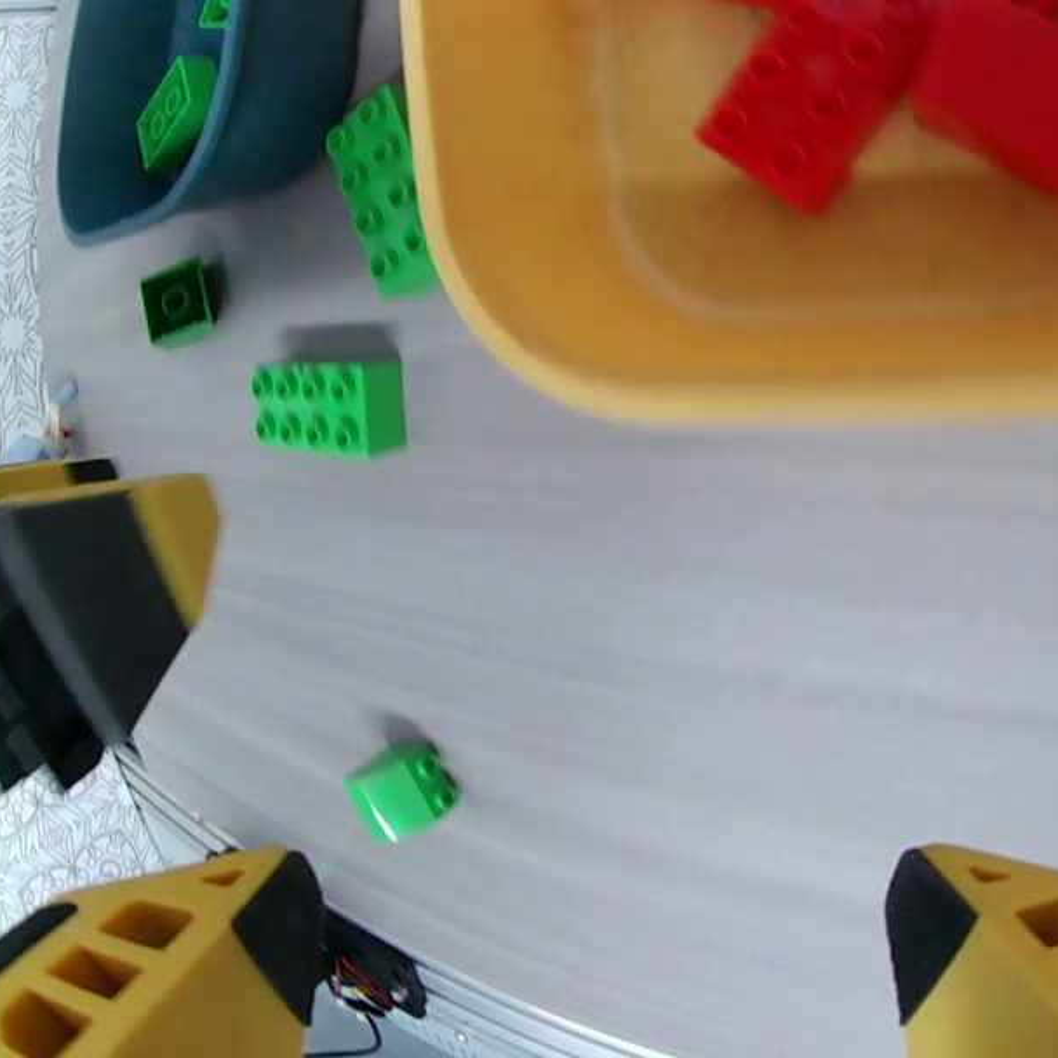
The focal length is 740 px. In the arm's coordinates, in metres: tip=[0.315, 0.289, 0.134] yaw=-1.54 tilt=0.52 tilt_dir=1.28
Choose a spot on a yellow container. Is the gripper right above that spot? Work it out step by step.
Yellow container: pixel (832, 374)
Going straight down, the gripper lands at: (838, 590)
Gap right in the picture ≈ 0.007 m
Gap up in the picture ≈ 0.063 m
Picture right, in the arm's axes = (cos(yaw), sin(yaw)) = (cos(-1.54), sin(-1.54)) = (0.031, -1.000)
Picture up, in the arm's axes = (-sin(yaw), cos(yaw)) = (1.000, 0.031)
Move = gap right × picture right + gap up × picture up = 0.007 × (0.031, -1.000) + 0.063 × (1.000, 0.031) = (0.063, -0.005) m
New position = tip + move = (0.315, 0.289) + (0.063, -0.005) = (0.378, 0.284) m
Length of the move = √(0.063² + (-0.005)²) = 0.063 m
Lined up (within 0.02 m)? 0.063 ≥ 0.02, so no
